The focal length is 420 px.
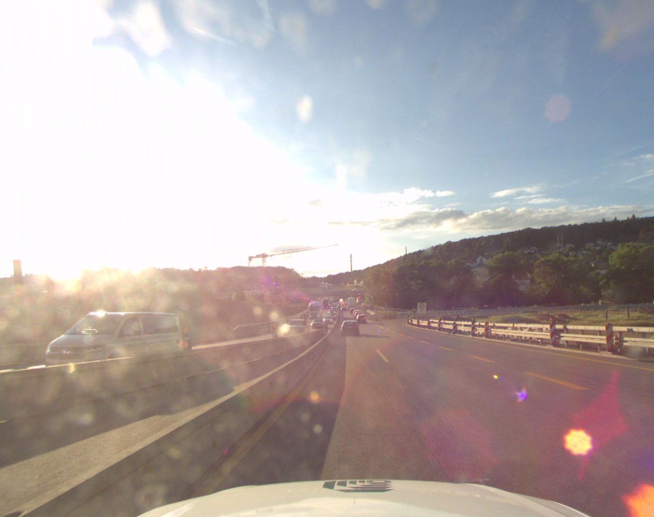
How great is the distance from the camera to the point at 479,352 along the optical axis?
18340 mm

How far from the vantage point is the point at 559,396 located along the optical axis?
7700 mm

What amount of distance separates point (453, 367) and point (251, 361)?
8.24m

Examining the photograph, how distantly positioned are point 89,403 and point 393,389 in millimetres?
6290

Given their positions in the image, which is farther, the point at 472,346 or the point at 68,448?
the point at 472,346

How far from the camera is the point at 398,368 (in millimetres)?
13061

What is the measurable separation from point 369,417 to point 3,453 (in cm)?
485

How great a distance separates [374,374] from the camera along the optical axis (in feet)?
39.0

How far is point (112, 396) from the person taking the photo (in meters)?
9.16

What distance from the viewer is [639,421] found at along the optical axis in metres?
5.50

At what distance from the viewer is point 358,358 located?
17.1 m

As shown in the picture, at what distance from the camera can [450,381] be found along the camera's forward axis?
1007 cm

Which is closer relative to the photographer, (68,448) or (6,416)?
(68,448)

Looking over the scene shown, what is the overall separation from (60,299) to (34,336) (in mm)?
9303

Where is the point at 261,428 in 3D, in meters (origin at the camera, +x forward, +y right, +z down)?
(5.92, -0.95, 2.46)

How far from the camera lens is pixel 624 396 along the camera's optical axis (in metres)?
7.37

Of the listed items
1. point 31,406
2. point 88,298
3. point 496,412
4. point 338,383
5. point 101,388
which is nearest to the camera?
point 496,412

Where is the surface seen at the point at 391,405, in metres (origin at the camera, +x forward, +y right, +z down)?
(7.26, 1.18, 2.63)

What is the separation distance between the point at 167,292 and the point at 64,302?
613 inches

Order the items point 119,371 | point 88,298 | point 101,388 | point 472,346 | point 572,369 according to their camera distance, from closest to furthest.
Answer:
point 101,388 → point 119,371 → point 572,369 → point 472,346 → point 88,298

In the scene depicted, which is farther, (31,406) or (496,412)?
(31,406)

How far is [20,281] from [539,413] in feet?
110

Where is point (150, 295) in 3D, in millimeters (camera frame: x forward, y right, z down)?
(43727, -17879, 3865)
